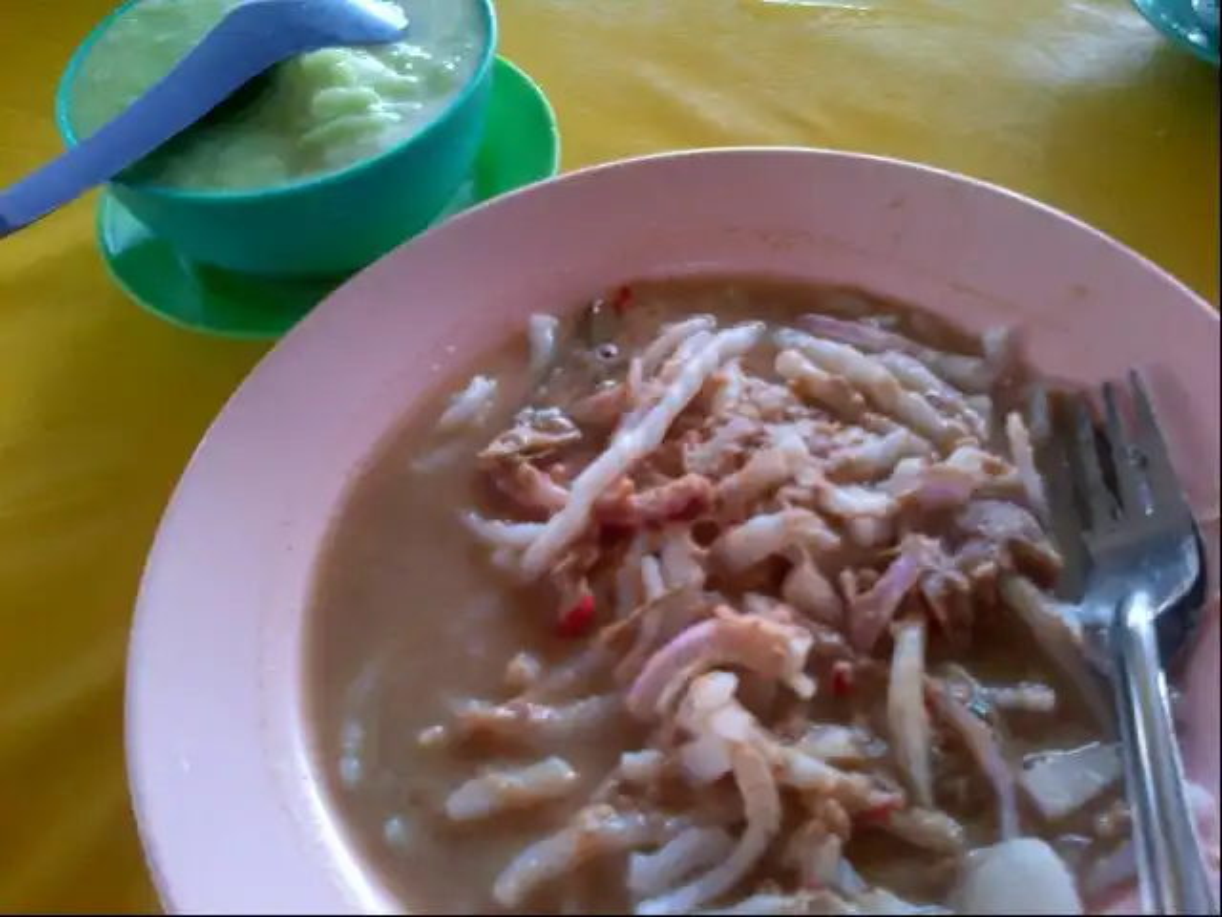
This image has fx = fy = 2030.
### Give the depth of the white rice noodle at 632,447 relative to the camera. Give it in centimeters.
about 40.0cm

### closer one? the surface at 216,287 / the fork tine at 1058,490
the fork tine at 1058,490

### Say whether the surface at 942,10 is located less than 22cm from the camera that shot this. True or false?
false

